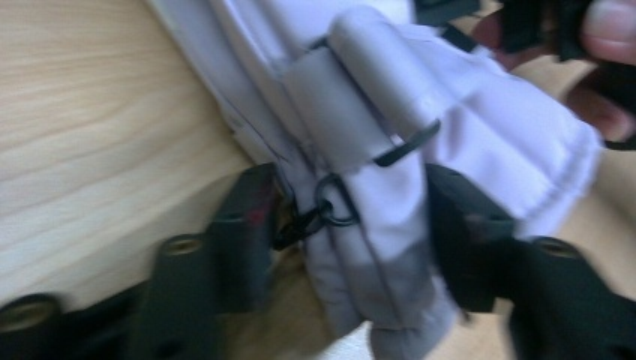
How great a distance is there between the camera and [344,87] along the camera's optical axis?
80mm

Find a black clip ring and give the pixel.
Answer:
(336,201)

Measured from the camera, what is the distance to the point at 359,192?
8.5cm

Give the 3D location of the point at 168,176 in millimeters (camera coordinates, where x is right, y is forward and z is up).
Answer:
(-48, 105, 1)

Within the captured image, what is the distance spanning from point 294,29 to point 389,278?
70 mm

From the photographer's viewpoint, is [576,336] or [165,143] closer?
[576,336]

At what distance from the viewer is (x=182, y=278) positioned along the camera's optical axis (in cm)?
6.0

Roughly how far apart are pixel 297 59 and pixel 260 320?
0.254 ft

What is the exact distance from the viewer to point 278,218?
94mm

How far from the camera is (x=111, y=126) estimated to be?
103 mm

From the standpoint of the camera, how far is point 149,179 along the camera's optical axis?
0.334 ft

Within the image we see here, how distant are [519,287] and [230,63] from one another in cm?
9.4

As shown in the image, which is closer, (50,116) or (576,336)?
(576,336)

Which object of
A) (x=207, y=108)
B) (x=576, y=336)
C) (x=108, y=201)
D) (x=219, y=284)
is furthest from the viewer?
(x=207, y=108)

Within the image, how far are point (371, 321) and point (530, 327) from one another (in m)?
0.041

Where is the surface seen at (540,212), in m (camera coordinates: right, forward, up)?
(0.064, 0.092, -0.009)

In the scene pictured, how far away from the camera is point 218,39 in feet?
0.315

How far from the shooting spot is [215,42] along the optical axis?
96 millimetres
